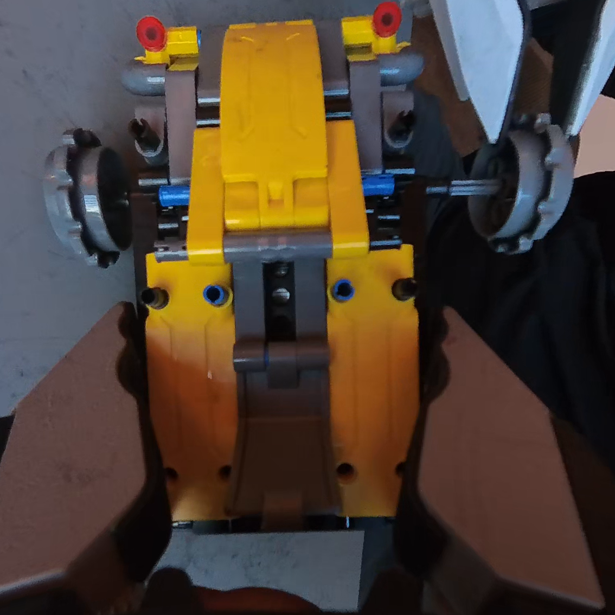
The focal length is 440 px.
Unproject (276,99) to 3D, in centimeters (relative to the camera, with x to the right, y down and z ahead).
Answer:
(-0.8, -4.9, 10.8)

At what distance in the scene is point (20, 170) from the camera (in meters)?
0.136

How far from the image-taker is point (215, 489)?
0.366 ft

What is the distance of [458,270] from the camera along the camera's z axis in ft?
1.331

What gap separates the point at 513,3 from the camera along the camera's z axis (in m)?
0.116

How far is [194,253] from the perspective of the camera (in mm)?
96

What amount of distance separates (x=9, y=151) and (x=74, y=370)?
83 mm

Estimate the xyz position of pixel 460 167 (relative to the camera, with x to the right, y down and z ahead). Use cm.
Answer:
(16.2, -14.6, 49.2)

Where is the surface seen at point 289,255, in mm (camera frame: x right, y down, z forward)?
(-4, -11, 99)

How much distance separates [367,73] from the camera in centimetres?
12.1

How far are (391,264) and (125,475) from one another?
0.264 ft

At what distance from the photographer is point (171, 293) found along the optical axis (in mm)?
112

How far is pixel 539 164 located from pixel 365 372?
0.073 meters

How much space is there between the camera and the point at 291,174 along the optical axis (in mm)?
102

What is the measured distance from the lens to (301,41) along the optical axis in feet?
0.384
